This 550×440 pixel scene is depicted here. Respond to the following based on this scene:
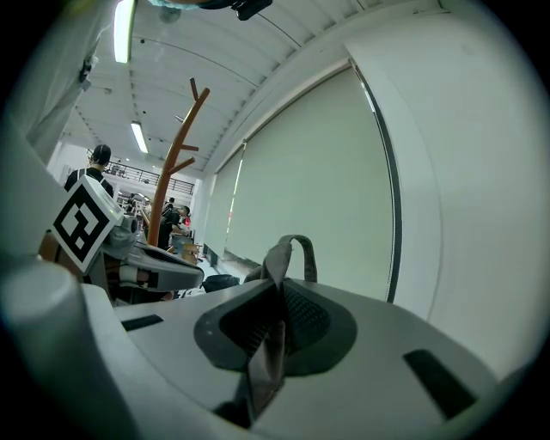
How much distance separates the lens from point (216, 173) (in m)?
3.171

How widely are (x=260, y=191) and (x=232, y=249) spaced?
75.8 centimetres

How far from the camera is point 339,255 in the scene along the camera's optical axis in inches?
21.56

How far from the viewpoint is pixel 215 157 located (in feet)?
9.059

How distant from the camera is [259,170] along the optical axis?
1.311 meters

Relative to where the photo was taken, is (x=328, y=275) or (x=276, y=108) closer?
(x=328, y=275)

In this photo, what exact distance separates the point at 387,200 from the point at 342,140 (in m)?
0.435

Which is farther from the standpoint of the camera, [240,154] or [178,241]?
[178,241]

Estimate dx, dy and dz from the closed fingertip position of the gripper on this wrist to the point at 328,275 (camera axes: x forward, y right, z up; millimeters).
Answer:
(457, 246, -231)

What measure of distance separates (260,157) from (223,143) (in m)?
1.485

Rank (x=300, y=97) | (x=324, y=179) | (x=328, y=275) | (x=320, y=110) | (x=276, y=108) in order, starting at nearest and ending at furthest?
(x=328, y=275) → (x=324, y=179) → (x=320, y=110) → (x=300, y=97) → (x=276, y=108)

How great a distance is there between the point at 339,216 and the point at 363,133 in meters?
0.474

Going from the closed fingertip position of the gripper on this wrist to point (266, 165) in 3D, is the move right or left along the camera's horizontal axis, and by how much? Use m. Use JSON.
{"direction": "left", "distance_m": 0.109}

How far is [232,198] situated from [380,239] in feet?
5.695

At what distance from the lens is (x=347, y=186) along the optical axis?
1.920ft

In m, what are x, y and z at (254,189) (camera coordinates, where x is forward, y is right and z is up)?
(1.302, -0.245, 0.272)

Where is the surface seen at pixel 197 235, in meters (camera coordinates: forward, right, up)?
(2.859, -2.001, -0.472)

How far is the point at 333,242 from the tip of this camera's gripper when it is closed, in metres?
0.554

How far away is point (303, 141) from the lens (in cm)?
89.1

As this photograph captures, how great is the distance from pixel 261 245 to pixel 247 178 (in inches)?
34.35

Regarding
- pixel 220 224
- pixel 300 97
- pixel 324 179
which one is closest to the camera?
pixel 324 179

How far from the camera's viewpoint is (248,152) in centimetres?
170.7

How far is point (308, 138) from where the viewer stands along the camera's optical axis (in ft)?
2.816

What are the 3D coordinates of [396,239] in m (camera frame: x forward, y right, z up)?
(0.392, 0.454, -0.091)

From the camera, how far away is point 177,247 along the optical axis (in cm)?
218.7

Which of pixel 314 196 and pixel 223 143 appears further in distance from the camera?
pixel 223 143

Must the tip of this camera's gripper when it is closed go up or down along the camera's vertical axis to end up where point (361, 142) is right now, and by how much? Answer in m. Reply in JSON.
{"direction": "up", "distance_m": 0.439}
